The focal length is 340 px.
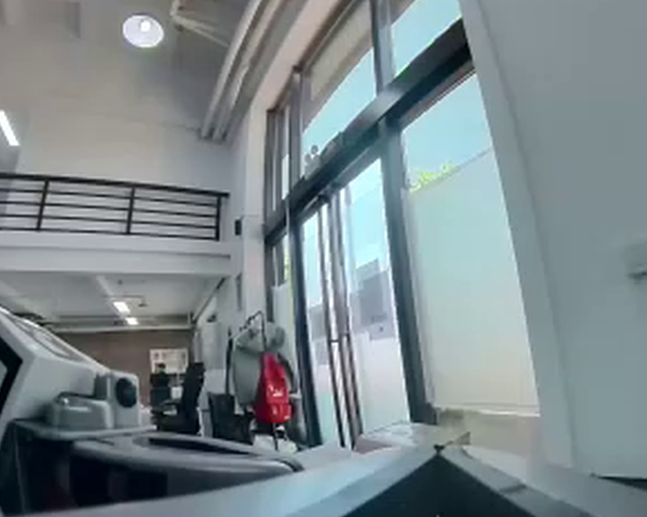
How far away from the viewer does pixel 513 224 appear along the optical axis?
3.029 feet

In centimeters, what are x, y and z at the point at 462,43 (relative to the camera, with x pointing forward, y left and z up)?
(154.3, -65.0, 116.5)

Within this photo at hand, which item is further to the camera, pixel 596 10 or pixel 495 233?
pixel 495 233

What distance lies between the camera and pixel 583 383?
67.9 centimetres

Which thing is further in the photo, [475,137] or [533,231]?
[475,137]

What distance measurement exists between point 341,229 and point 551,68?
6.403ft

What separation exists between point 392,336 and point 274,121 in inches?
153.48

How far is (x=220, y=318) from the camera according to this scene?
5.091 metres

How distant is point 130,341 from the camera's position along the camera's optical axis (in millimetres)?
5811

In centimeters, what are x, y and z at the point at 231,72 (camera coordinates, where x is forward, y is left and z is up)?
(469.3, 139.2, 256.4)

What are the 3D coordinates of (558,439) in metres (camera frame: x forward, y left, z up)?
(0.705, -0.627, -0.519)

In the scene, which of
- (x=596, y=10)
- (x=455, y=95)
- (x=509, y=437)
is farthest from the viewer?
(x=455, y=95)

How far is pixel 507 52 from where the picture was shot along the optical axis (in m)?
1.010

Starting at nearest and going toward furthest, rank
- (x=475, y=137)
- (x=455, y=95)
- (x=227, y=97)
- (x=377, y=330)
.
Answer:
(x=475, y=137) < (x=455, y=95) < (x=377, y=330) < (x=227, y=97)

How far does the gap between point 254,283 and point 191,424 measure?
1724 mm

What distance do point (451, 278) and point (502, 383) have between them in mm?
591

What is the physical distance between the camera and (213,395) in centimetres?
379.4

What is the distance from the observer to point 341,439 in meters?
2.399

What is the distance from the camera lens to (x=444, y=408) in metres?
1.590

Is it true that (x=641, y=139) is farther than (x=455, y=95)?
No

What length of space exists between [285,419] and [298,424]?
497 millimetres

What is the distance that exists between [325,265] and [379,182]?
2.766 feet

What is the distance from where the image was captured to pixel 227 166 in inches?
215.61
